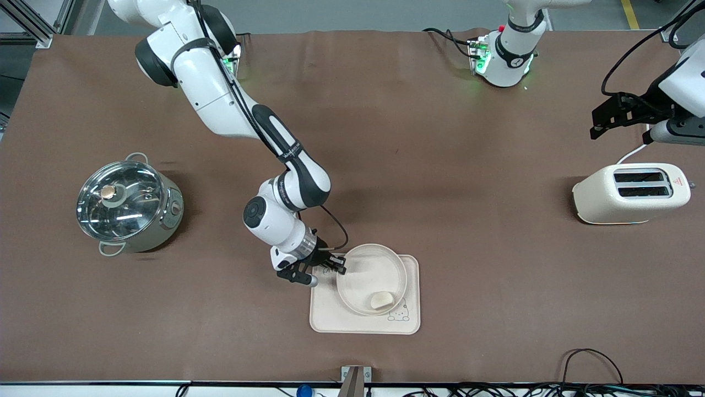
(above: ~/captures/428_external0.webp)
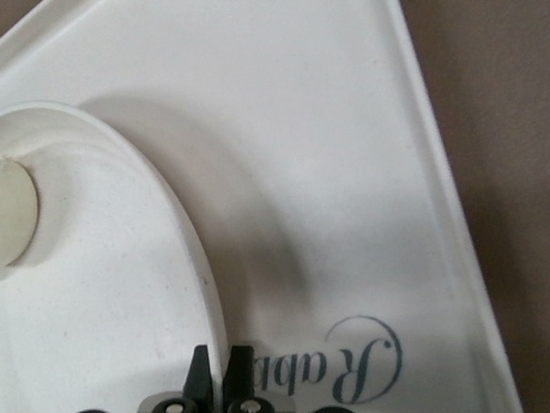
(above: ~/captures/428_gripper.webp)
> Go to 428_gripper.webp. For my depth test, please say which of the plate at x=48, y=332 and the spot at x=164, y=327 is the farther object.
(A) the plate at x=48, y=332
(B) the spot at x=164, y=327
(A)
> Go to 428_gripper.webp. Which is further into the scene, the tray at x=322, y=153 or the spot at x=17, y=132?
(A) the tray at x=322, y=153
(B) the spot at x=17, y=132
(B)
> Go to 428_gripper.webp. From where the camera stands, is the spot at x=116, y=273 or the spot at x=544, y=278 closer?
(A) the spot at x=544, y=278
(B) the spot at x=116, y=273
(A)
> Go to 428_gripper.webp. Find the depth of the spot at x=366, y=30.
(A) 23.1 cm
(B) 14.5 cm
(B)
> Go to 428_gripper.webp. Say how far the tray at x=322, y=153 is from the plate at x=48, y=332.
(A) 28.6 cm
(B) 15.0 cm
(B)
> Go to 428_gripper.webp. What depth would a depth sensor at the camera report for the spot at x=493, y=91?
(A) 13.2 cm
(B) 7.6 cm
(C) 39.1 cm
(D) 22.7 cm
(A)
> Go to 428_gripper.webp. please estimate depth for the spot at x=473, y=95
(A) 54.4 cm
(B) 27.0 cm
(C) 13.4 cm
(C)
